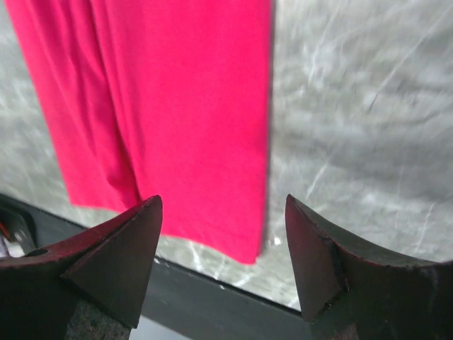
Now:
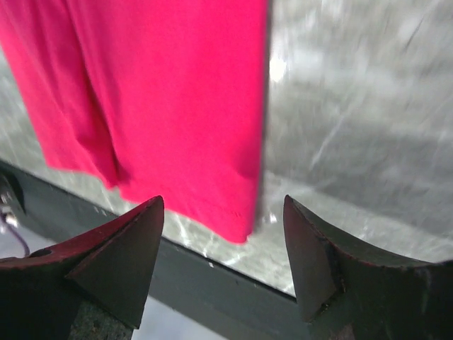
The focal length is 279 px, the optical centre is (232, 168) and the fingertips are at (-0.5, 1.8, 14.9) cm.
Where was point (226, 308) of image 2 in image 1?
[235, 329]
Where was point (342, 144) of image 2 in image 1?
[329, 178]
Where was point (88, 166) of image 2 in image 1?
[110, 203]
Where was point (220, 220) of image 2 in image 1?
[232, 244]
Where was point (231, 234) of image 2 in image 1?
[241, 256]
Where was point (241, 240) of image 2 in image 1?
[250, 261]
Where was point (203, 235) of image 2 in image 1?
[215, 260]
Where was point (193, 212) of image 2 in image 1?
[208, 238]
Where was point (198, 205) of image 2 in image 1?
[212, 233]
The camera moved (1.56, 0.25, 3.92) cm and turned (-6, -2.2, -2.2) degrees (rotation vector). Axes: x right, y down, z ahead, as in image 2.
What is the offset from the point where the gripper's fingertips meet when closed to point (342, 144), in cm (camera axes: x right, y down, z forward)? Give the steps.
Same point in image 1: (329, 178)
Lens distortion: small
Corrected for the turn = (329, 178) rotated by (6, 2.2, 2.2) degrees = (341, 153)
Shift in y = 153 - 144 = 9 px, too small to triangulate
Depth ≈ 13.9 cm
Right of the camera = (x - centre x) * depth / focal length = (342 - 232) * 13.9 / 279 = 5.5 cm
Down from the camera = (y - centre y) * depth / focal length = (144 - 168) * 13.9 / 279 = -1.2 cm
From the fingertips = (right, down, depth) - fingertips = (5.5, -1.2, 13.9) - (-0.5, 1.8, 14.9) = (6.0, -3.0, -1.0) cm
Would the fingertips close on that exact spot? no
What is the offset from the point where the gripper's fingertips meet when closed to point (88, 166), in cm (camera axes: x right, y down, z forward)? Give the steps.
Same point in image 1: (110, 203)
Lens distortion: small
Corrected for the turn = (110, 203) rotated by (6, 2.2, 2.2) degrees = (123, 169)
Shift in x = 123 - 88 = 35 px
Pixels from centre = 123 - 232 = -109 px
Depth = (focal length * move right - pixels from centre * move ahead) / shift = (279 * 1.56 - (-109) * 3.92) / 35 = (435.24 - (-427.28)) / 35 = 862.52 / 35 = 24.6 cm
Right of the camera = (x - centre x) * depth / focal length = (88 - 232) * 24.6 / 279 = -12.7 cm
Down from the camera = (y - centre y) * depth / focal length = (166 - 168) * 24.6 / 279 = -0.2 cm
From the fingertips = (right, down, depth) - fingertips = (-12.7, -0.2, 24.6) - (-0.5, 1.8, 14.9) = (-12.2, -2.0, 9.7) cm
Would the fingertips close on that exact spot? no
